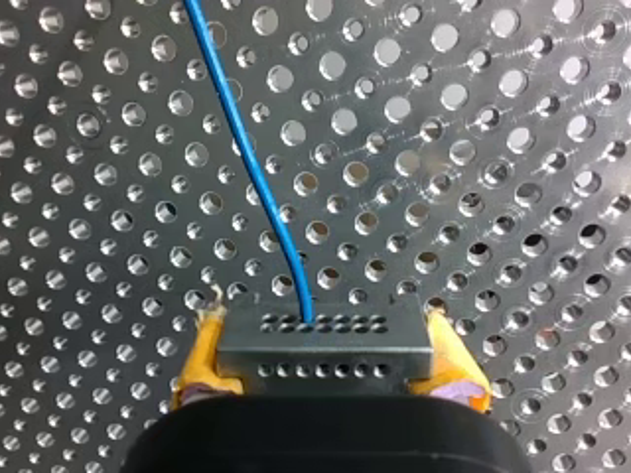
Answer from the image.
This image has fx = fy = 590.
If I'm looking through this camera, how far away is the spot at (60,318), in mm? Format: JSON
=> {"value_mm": 269}
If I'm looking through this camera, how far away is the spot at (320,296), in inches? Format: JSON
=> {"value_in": 9.7}
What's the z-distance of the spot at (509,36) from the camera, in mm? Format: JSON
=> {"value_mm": 204}
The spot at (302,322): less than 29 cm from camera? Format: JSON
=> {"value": true}
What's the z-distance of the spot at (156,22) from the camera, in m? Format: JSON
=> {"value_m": 0.221}
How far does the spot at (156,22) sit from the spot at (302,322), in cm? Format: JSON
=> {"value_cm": 15.0}
